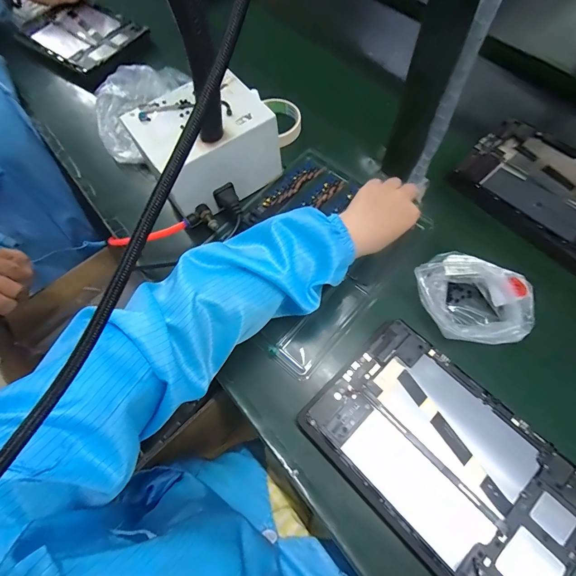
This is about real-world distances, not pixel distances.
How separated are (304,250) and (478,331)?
8.21 inches

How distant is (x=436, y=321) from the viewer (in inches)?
14.24

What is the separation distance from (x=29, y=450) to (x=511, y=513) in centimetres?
37.7

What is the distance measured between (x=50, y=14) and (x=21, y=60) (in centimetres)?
13.2

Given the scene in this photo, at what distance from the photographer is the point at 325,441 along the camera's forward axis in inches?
12.85

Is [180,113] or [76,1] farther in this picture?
[76,1]

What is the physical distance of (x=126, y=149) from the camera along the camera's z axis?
525mm

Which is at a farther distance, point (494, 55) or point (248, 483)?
point (494, 55)

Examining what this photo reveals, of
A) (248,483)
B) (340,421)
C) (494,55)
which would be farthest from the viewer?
(494,55)

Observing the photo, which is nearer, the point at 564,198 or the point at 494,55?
the point at 564,198

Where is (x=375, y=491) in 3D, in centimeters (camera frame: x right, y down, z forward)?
(8.1, 19.0, 31.0)

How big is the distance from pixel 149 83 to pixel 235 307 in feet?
1.276

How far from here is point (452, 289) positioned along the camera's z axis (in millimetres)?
406

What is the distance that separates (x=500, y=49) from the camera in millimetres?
768

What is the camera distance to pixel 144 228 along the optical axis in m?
0.124

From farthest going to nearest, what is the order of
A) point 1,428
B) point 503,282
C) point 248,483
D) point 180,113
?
point 248,483 > point 180,113 > point 503,282 > point 1,428

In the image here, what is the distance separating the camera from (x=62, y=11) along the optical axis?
0.663 m

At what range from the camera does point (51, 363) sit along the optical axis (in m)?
0.238

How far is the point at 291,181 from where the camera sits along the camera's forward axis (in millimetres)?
490

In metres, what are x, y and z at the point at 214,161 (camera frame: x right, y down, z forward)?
(-0.089, -0.153, 0.402)

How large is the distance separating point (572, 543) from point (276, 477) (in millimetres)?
331

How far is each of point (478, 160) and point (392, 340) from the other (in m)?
0.298

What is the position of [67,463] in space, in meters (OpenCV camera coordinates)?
(-0.136, 0.108, 0.204)
